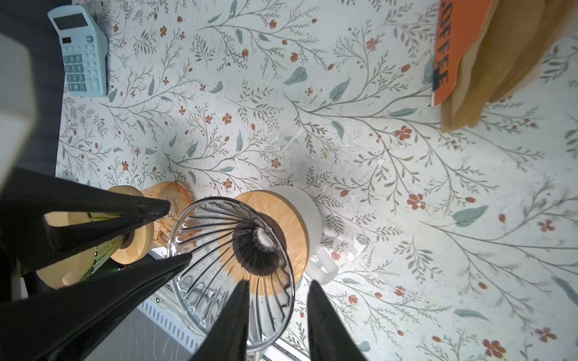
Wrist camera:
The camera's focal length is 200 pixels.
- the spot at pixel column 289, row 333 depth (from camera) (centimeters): 30.2
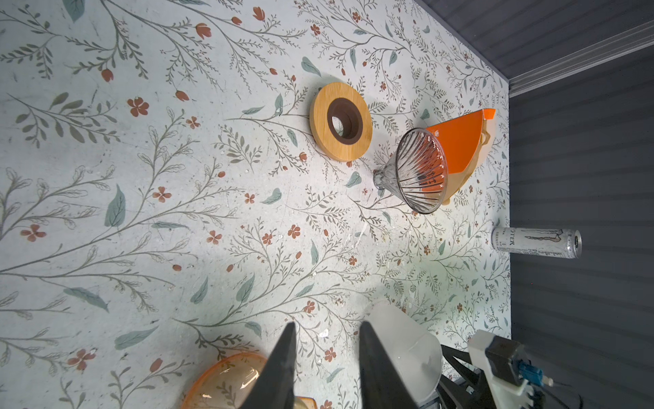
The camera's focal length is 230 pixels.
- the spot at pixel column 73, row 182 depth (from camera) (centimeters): 19.3
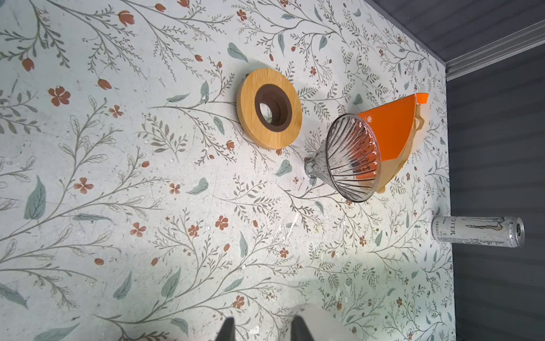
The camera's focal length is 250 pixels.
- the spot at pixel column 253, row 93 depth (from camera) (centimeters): 32.3
